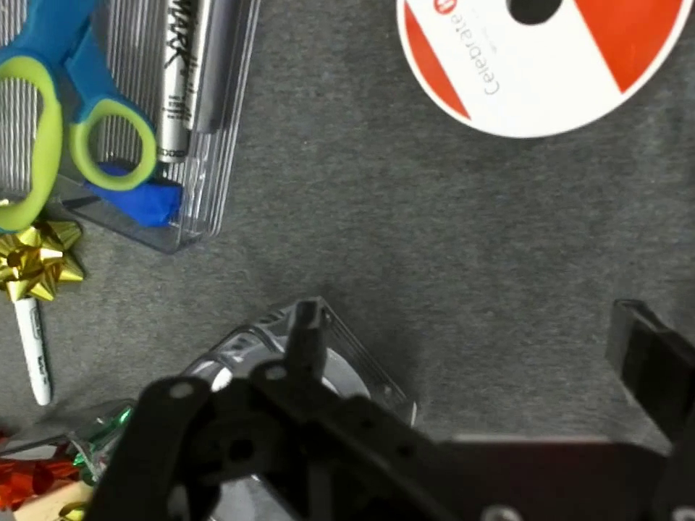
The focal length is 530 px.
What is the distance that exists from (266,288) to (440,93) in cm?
14.9

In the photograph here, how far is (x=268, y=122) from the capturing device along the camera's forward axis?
27.3 cm

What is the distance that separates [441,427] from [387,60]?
0.625 feet

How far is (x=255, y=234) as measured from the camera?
0.295m

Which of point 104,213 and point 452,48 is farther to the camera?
point 104,213

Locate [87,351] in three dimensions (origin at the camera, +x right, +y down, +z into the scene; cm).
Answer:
(-17.8, 6.2, 37.1)

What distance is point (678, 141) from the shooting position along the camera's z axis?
209 mm

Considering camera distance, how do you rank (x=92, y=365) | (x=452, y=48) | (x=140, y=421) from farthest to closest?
(x=92, y=365), (x=452, y=48), (x=140, y=421)

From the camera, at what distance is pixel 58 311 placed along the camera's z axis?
37.1 cm

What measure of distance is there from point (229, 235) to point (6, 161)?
10.8 cm

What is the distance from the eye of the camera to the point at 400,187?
0.842 ft

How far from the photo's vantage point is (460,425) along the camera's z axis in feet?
0.926

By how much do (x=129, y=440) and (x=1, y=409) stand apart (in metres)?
0.414

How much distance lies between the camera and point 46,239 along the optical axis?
1.090ft

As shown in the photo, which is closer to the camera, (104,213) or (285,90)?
(285,90)

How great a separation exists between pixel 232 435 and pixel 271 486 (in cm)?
1.4

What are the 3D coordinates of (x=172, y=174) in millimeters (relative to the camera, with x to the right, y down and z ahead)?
(-93, -46, 287)

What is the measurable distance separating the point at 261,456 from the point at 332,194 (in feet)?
0.569

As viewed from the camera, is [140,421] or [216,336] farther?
[216,336]

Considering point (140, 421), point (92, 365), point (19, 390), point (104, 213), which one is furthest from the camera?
point (19, 390)

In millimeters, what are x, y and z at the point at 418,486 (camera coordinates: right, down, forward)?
(10, 32, 74)

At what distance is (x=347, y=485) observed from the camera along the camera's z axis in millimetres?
99

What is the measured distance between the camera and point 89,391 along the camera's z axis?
0.382 metres
